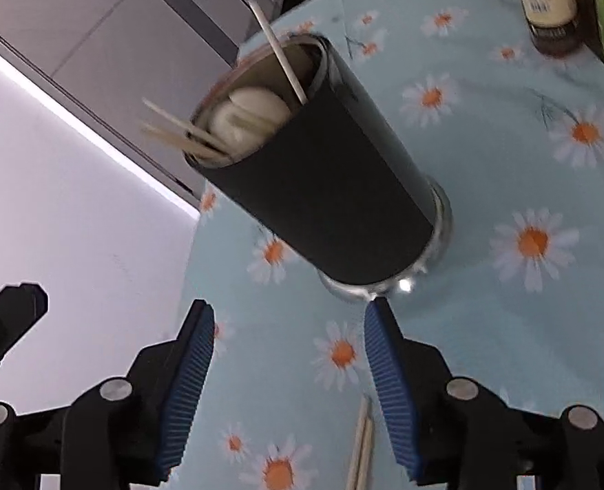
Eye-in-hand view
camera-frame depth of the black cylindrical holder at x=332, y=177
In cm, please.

22.2 centimeters

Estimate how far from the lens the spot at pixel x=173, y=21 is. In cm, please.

118.4 centimeters

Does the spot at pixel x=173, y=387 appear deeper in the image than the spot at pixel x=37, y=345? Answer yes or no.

no

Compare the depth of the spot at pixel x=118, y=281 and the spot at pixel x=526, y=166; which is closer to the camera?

the spot at pixel x=526, y=166

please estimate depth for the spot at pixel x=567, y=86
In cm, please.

28.4 centimeters

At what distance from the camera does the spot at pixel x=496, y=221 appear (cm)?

27.9 centimeters

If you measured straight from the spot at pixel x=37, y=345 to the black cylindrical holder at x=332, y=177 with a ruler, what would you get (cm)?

143.0 centimeters

